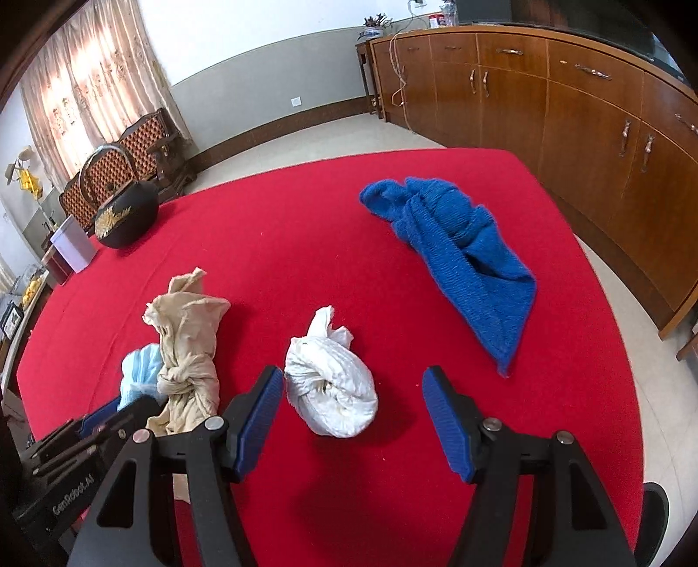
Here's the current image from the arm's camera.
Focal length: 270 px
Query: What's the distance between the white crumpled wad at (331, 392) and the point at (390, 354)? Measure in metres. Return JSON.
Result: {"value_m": 0.045}
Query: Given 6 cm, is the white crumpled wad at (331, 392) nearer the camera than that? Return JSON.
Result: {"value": false}
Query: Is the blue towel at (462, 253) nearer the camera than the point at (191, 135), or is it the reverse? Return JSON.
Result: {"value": "blue towel at (462, 253)"}
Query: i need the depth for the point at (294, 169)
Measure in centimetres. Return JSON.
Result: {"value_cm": 34.1}
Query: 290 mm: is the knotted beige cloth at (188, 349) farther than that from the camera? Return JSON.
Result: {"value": false}
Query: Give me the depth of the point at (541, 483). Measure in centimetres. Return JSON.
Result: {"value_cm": 5.4}
